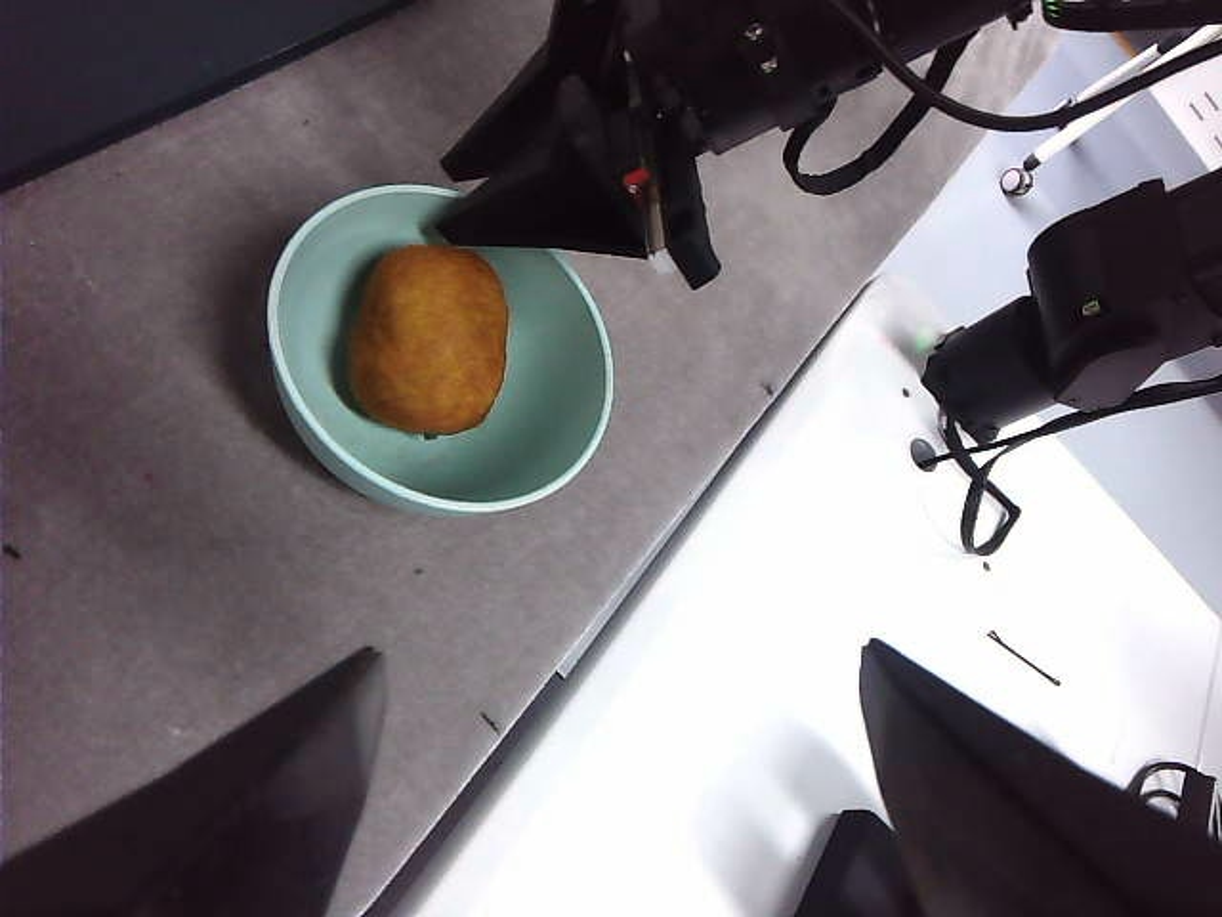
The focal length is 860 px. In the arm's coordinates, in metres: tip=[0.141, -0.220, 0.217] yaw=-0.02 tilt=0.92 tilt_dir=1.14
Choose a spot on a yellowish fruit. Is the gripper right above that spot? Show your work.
Yellowish fruit: pixel (428, 341)
Spot straight below the gripper: (347, 795)
Offset right in the picture ≈ -0.005 m, ignoring height (the point only appears right of the landing spot because of the viewpoint)
Offset up in the picture ≈ 0.138 m
Picture right, in the arm's axes = (cos(yaw), sin(yaw)) = (cos(-0.02), sin(-0.02)) = (1.000, -0.020)
Picture up, in the arm's axes = (-sin(yaw), cos(yaw)) = (0.020, 1.000)
Move = offset right × picture right + offset up × picture up = -0.005 × (1.000, -0.020) + 0.138 × (0.020, 1.000) = (-0.002, 0.138) m
New position = tip + move = (0.141, -0.220) + (-0.002, 0.138) = (0.139, -0.082) m
Distance to move = √((-0.002)² + 0.138²) = 0.138 m
Lined up (within 0.02 m)? 0.138 ≥ 0.02, so no
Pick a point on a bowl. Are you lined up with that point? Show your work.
Bowl: pixel (554, 411)
Spot straight below the gripper: (347, 795)
Offset right in the picture ≈ 0.051 m
Offset up in the picture ≈ 0.136 m
Picture right, in the arm's axes = (cos(yaw), sin(yaw)) = (cos(-0.02), sin(-0.02)) = (1.000, -0.020)
Picture up, in the arm's axes = (-sin(yaw), cos(yaw)) = (0.020, 1.000)
Move = offset right × picture right + offset up × picture up = 0.051 × (1.000, -0.020) + 0.136 × (0.020, 1.000) = (0.054, 0.135) m
New position = tip + move = (0.141, -0.220) + (0.054, 0.135) = (0.195, -0.085) m
Distance to move = √(0.054² + 0.135²) = 0.145 m
Lined up (within 0.02 m)? 0.145 ≥ 0.02, so no
